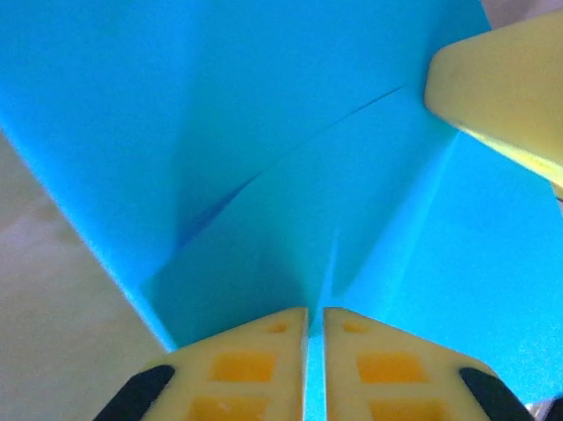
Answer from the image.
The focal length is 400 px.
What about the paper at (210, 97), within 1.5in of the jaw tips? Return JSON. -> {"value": false}
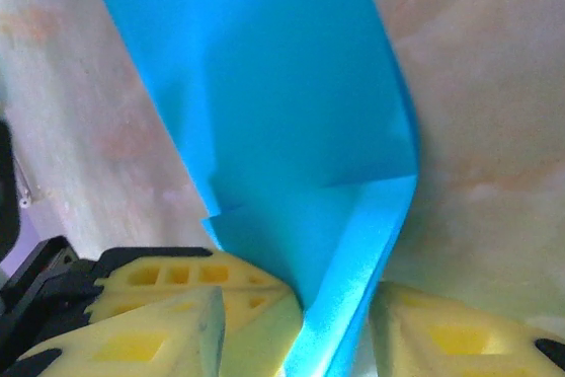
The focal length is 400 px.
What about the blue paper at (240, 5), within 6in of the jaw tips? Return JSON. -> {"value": true}
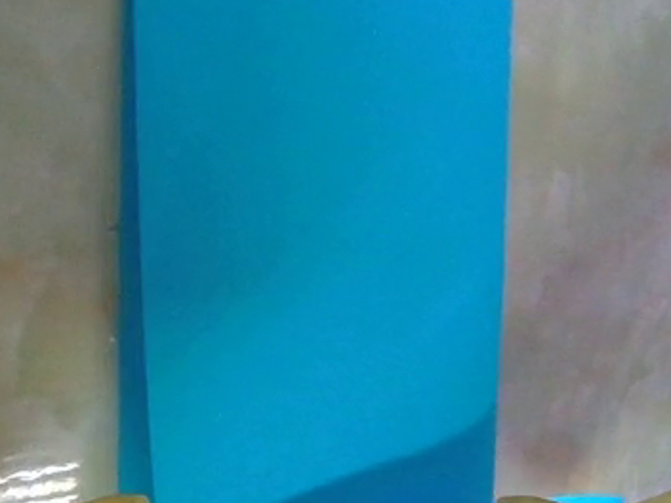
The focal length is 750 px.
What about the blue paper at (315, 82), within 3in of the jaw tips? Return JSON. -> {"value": true}
